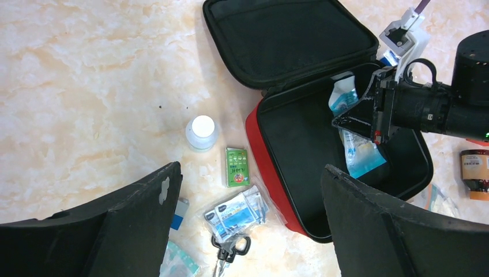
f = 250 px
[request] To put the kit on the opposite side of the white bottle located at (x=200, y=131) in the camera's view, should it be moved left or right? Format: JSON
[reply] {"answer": "left"}
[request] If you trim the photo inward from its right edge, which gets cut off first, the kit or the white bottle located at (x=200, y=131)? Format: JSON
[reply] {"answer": "the kit"}
